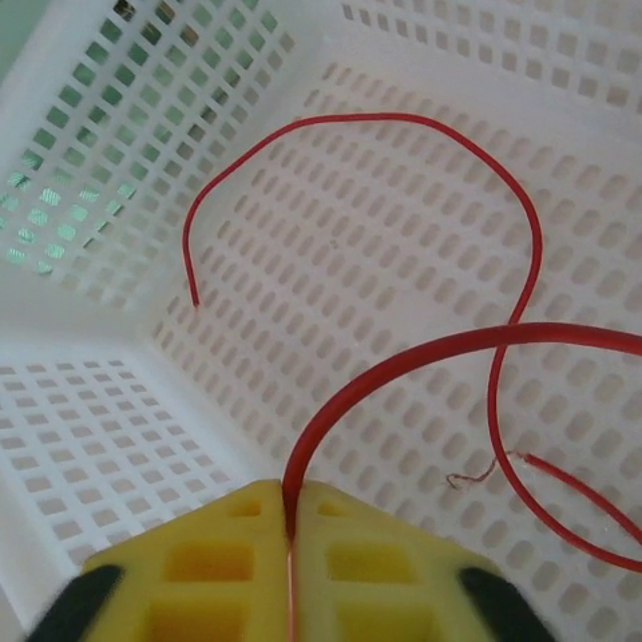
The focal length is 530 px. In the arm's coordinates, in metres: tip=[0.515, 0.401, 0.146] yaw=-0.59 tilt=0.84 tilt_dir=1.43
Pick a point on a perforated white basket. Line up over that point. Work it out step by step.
Perforated white basket: pixel (88, 408)
Going straight down, the gripper lands at: (428, 486)
Error right in the picture: about -0.130 m
Error up in the picture: about 0.030 m
Picture right, in the arm's axes = (cos(yaw), sin(yaw)) = (cos(-0.59), sin(-0.59)) = (0.831, -0.556)
Picture up, in the arm's axes = (-sin(yaw), cos(yaw)) = (0.556, 0.831)
Move = error right * picture right + error up * picture up = -0.130 * (0.831, -0.556) + 0.030 * (0.556, 0.831) = (-0.091, 0.097) m
Goal = tip + move = (0.515, 0.401) + (-0.091, 0.097) = (0.424, 0.498) m
Length of the move = sqrt((-0.091)^2 + 0.097^2) = 0.133 m
Already lined up (within 0.02 m)? 0.133 >= 0.02, so no
